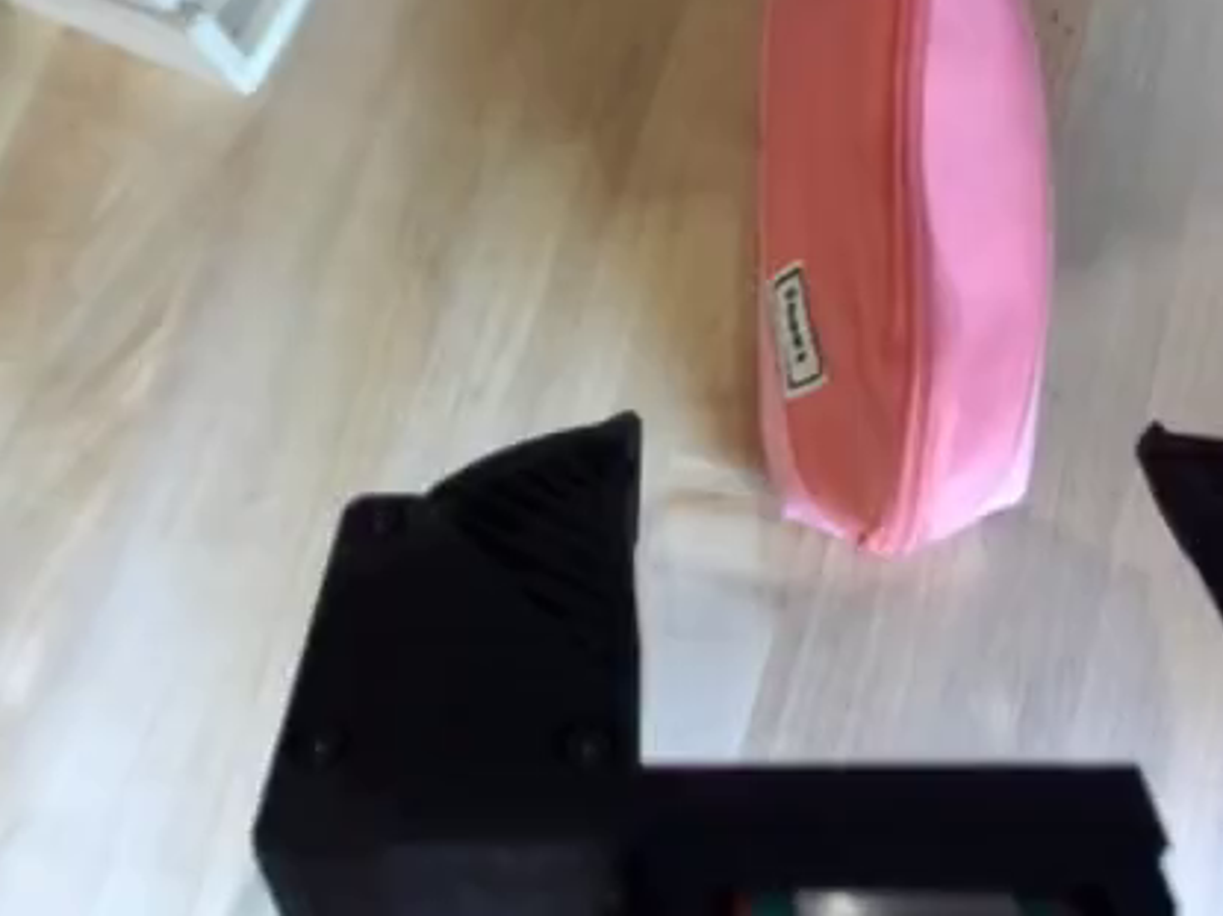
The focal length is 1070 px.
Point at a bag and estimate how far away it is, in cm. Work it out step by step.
Position in the image: (903, 95)
Edge pixels: (761, 204), (1047, 204)
Span in pixels = 1047 - 761 = 286 px
True span ≈ 7.8 cm
Depth = focal length * true span / span in pixels = 1070 * 7.8 / 286 = 29.2 cm
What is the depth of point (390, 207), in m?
0.383
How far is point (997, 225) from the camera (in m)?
0.280
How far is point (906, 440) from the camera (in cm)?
27.4
